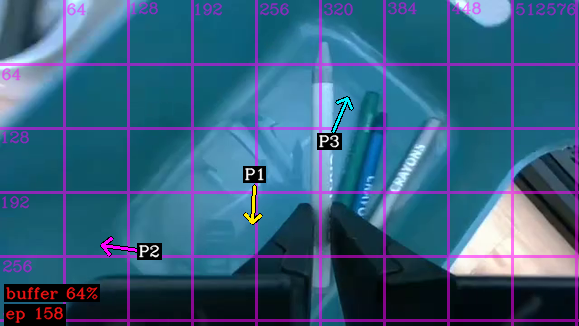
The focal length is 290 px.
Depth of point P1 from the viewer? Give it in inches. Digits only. 6.3
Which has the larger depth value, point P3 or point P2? point P3
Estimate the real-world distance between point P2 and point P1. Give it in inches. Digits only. 2.8
